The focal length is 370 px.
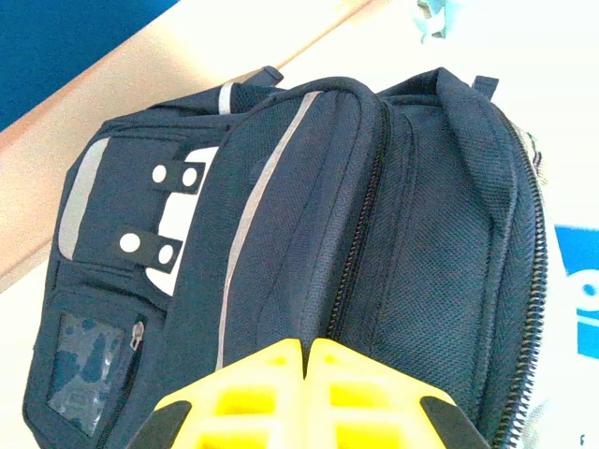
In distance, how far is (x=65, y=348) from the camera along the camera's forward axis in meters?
0.314

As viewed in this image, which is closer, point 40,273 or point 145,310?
point 145,310

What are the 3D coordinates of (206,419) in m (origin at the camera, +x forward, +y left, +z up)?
(0.059, 0.015, -0.032)

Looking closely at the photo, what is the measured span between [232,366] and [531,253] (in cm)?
8.4

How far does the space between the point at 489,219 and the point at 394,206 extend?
0.029m

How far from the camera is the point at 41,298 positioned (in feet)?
1.436

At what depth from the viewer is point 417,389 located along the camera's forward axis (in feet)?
0.218

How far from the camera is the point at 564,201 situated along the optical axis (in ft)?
1.076

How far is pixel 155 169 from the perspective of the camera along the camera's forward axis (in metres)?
0.324

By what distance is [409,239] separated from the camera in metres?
0.118

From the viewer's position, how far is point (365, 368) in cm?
7.5

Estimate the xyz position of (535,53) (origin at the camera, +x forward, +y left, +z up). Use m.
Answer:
(0.390, -0.253, 0.183)

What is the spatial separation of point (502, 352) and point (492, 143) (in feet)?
0.199

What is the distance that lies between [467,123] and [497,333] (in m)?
0.065

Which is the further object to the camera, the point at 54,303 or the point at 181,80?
the point at 181,80

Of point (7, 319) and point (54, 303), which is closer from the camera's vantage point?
point (54, 303)

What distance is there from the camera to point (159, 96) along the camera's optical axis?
439 millimetres
